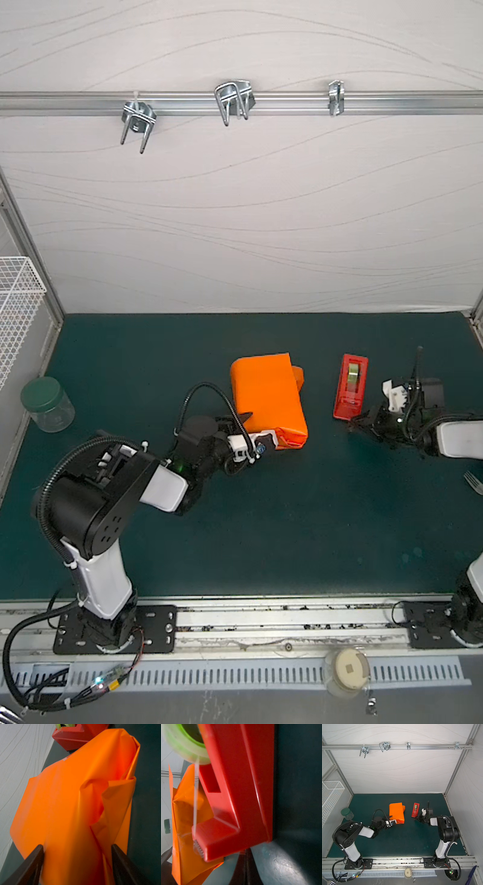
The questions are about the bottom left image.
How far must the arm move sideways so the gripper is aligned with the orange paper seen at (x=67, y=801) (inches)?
About 0.3 in left, I think.

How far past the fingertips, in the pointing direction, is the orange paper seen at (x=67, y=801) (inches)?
Around 0.4 in forward.

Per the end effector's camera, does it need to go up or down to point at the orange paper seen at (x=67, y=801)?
Camera frame says up.

